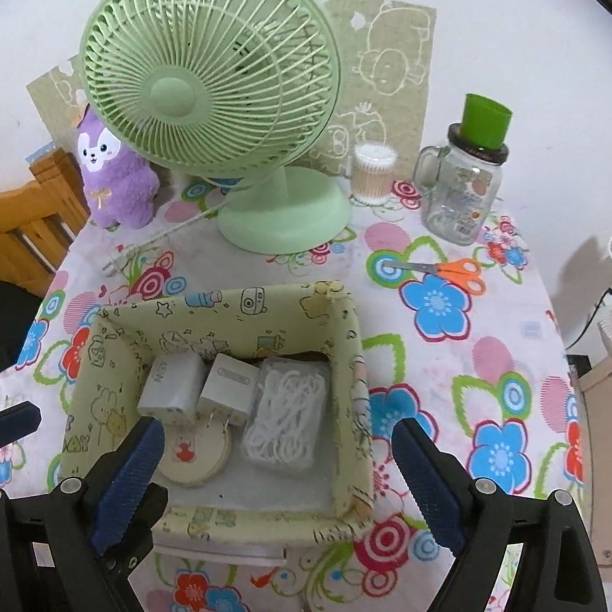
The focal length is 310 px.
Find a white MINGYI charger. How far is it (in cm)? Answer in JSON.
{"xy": [228, 392], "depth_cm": 23.0}
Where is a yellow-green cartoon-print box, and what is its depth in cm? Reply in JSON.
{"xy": [278, 320], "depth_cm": 21.9}
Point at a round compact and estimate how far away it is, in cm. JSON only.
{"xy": [197, 452], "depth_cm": 23.2}
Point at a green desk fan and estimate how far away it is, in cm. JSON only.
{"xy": [210, 84], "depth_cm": 14.6}
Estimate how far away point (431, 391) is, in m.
0.253
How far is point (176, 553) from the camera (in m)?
0.176
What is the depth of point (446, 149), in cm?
25.6
